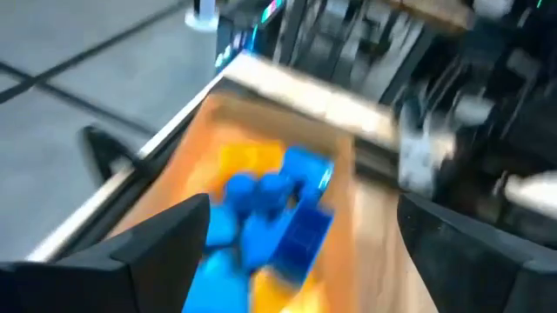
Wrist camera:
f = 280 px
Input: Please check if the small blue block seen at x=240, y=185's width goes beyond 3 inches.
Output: Nope
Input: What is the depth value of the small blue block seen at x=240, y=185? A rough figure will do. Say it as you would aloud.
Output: Eleven inches
